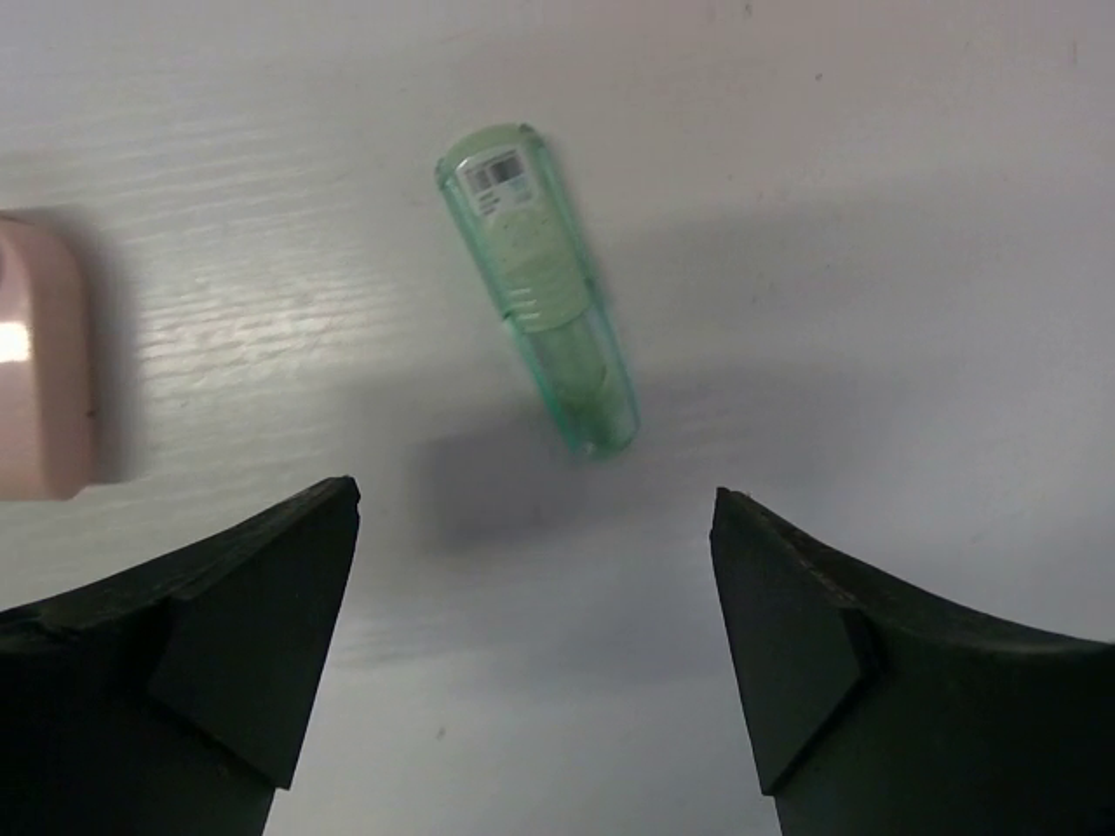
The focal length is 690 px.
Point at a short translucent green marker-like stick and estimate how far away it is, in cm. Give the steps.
Pixel: (537, 288)
Edge pixels: (477, 131), (625, 446)
Size in the image = √((625 − 477)² + (446 − 131)²) = 348 px
Actual size ≈ 8.8 cm
Depth = focal length × actual size / size in the image = 690 × 8.8 / 348 = 17.4 cm
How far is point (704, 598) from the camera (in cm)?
19.4
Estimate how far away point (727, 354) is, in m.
0.184
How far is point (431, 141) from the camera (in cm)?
16.8
